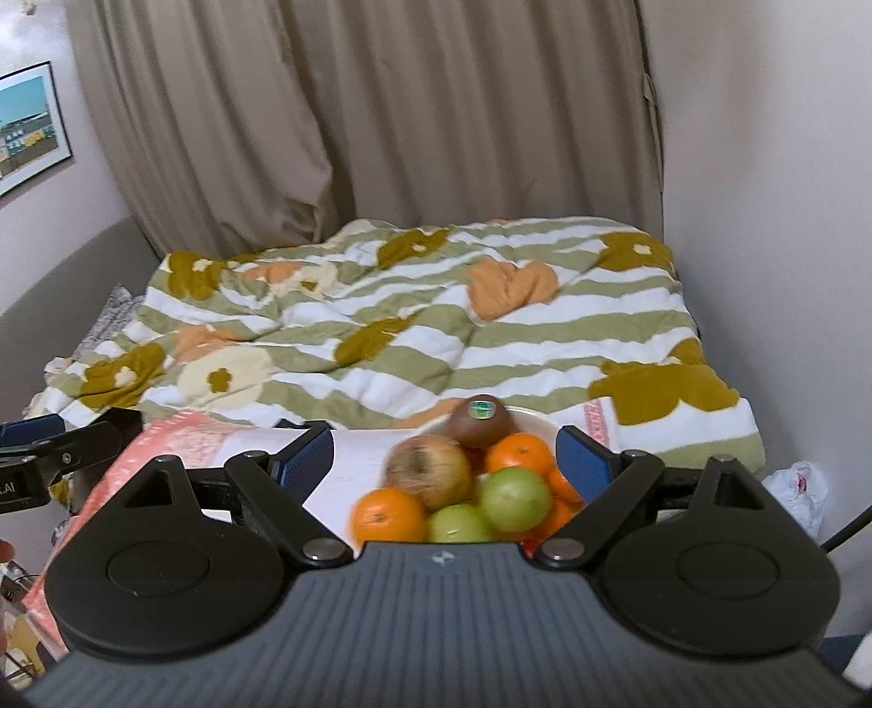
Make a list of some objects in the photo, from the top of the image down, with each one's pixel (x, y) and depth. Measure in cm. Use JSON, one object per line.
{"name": "beige curtain", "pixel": [431, 111], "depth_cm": 119.7}
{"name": "beige curtain", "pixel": [208, 130], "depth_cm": 117.6}
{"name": "gray patterned pillow", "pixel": [120, 308], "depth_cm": 123.8}
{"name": "striped floral blanket", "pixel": [376, 324], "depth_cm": 92.0}
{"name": "brown avocado", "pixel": [479, 421], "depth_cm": 34.7}
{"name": "white bowl", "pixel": [537, 424], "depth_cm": 37.6}
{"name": "orange fruit", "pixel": [527, 451], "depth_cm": 33.1}
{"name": "green apple", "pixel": [516, 499], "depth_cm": 27.2}
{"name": "orange fruit", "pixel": [562, 512], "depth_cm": 29.5}
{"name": "orange fruit", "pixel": [386, 514], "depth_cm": 27.2}
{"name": "green apple", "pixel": [459, 523], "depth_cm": 28.5}

